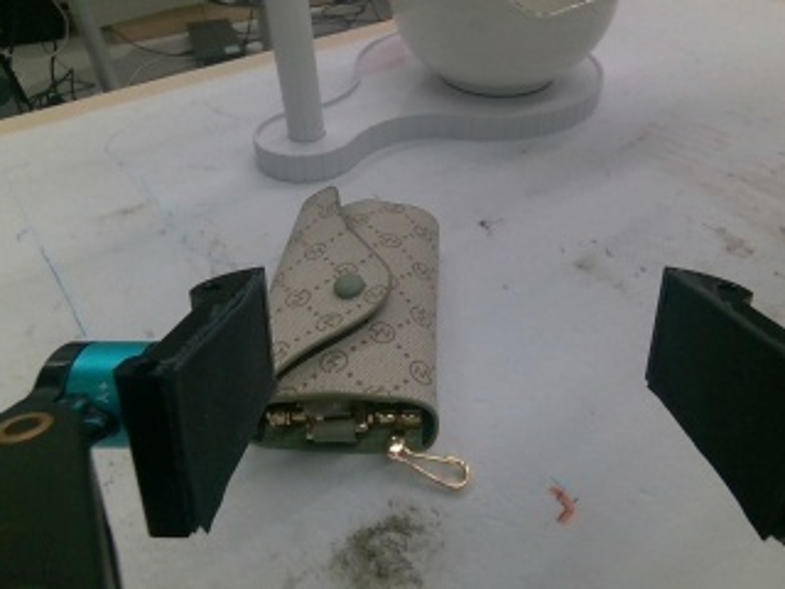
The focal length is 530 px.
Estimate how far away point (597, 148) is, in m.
0.318
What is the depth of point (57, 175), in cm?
28.6
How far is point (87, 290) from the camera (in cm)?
21.9
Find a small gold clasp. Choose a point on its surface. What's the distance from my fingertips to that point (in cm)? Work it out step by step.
Where the fingertips would meet: pixel (463, 324), depth ~ 11.2 cm
Small gold clasp: pixel (401, 455), depth ~ 16.5 cm
Forward = object depth - fingertip depth = 16.5 - 11.2 = 5.3 cm
Right of the fingertips ~ -1.4 cm
Down from the fingertips ~ 4.4 cm
Straight-line distance = sqrt(forward**2 + right**2 + down**2) = sqrt(5.3**2 + (-1.4)**2 + 4.4**2) = 7.0 cm
